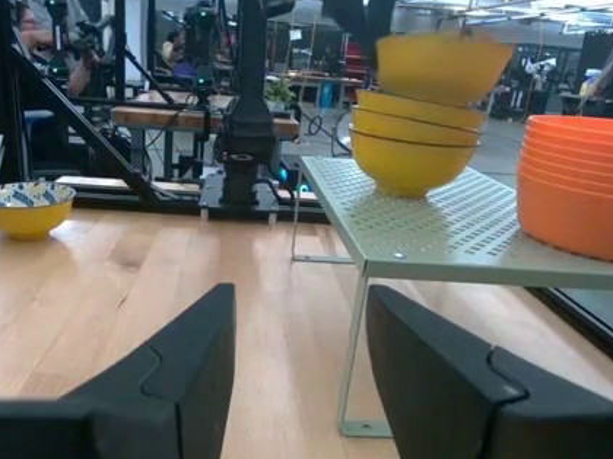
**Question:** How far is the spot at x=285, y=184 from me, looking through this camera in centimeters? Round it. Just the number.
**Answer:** 83

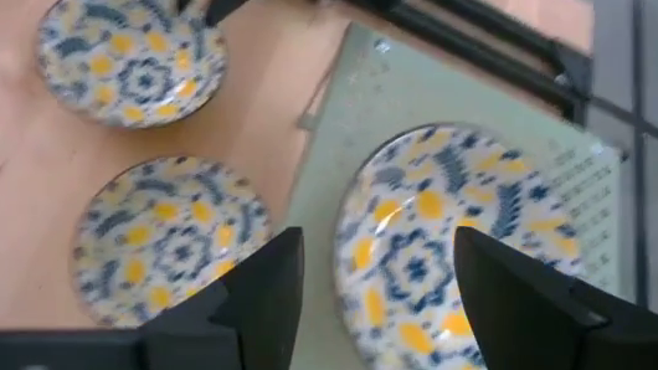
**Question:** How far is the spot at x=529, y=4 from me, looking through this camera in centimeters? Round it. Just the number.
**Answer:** 53

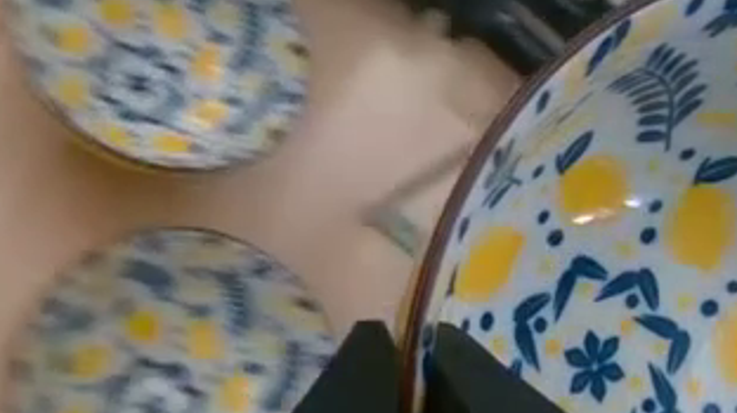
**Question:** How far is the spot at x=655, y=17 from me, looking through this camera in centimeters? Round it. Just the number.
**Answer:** 13

